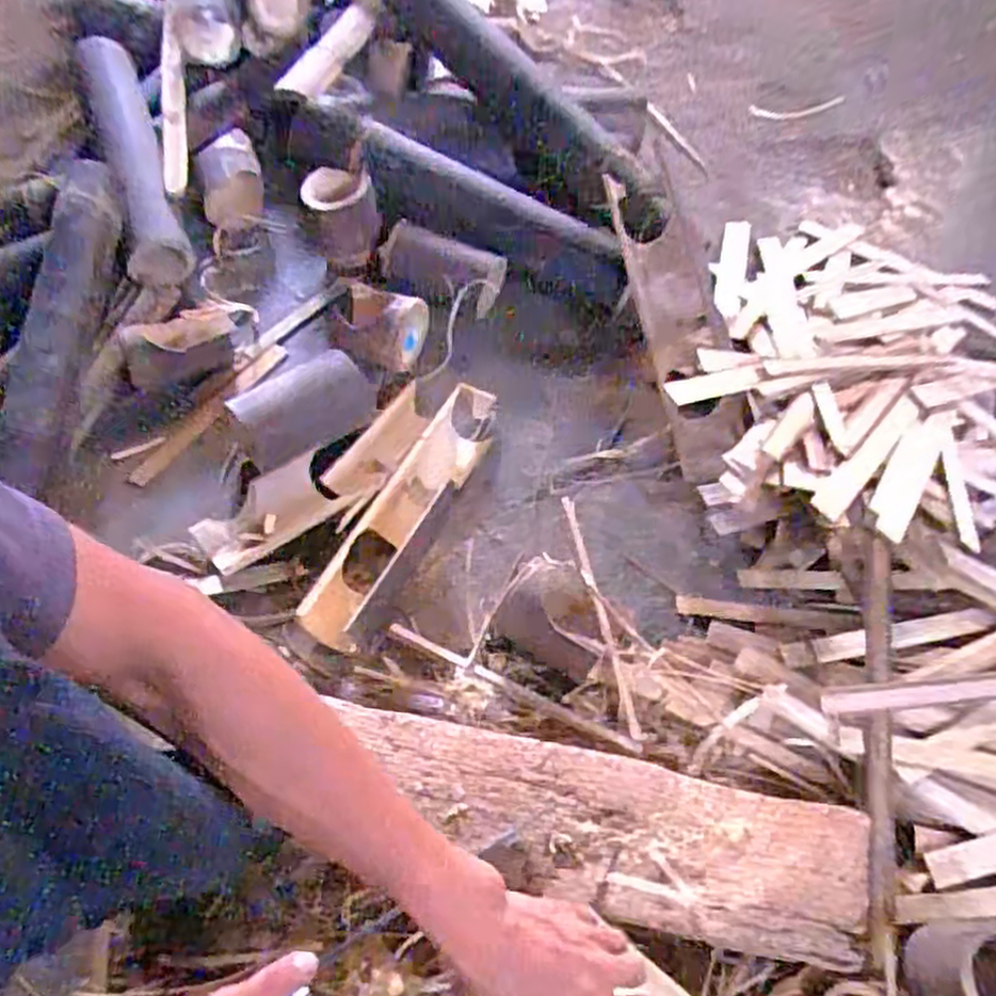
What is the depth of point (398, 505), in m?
0.736
